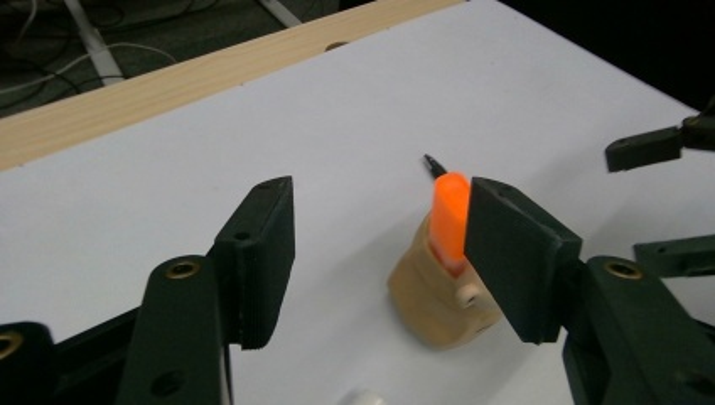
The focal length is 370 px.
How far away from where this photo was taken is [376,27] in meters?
0.497

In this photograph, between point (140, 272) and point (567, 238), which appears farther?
point (140, 272)

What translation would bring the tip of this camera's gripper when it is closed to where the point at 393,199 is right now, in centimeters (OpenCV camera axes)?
(2.0, -0.4, 19.4)

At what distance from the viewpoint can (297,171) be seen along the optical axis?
12.45 inches

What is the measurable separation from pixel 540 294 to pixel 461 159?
274mm

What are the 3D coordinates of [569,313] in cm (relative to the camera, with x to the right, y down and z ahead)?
(4.3, 2.2, 7.4)

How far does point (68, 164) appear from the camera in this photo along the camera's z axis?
30.3cm

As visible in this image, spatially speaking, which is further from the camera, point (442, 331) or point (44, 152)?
point (44, 152)

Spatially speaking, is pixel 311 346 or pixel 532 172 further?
pixel 532 172

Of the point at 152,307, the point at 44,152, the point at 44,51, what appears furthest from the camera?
the point at 44,51

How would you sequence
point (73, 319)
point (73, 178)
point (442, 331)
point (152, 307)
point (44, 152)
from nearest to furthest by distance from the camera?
1. point (152, 307)
2. point (442, 331)
3. point (73, 319)
4. point (73, 178)
5. point (44, 152)

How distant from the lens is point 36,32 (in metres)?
1.417

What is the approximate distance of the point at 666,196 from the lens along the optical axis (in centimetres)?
33.1

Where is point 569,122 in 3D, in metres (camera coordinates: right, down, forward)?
(0.222, -0.085, 0.382)

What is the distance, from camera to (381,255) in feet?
0.901

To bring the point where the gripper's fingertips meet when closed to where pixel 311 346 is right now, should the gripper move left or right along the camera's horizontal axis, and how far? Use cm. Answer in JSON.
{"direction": "left", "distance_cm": 4.0}

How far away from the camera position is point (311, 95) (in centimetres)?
37.4

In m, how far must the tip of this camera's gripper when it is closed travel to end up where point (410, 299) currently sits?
0.124

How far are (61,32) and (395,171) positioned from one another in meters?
1.757

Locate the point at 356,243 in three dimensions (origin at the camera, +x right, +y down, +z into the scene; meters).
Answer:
(-0.001, 0.031, 0.280)

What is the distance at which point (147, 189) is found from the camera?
0.294 m

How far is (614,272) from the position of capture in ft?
0.224

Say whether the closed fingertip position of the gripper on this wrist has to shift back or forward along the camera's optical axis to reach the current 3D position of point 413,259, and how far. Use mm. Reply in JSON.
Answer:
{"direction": "forward", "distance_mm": 96}

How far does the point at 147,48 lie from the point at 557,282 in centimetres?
174.2

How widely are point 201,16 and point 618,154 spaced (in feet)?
5.886

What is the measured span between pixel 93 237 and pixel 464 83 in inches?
14.84

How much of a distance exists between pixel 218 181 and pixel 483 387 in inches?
9.73
